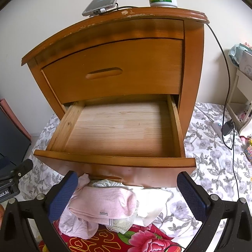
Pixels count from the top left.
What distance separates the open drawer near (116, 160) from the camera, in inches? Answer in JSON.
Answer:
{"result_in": 7.8}
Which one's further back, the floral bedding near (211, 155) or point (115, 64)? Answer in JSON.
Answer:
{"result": "floral bedding near (211, 155)"}
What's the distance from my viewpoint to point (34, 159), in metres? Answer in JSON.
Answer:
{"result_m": 0.568}
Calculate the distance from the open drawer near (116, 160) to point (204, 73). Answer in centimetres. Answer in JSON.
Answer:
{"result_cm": 67.5}
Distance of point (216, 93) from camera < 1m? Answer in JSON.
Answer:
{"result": true}
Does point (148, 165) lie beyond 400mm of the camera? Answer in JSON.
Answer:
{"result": false}
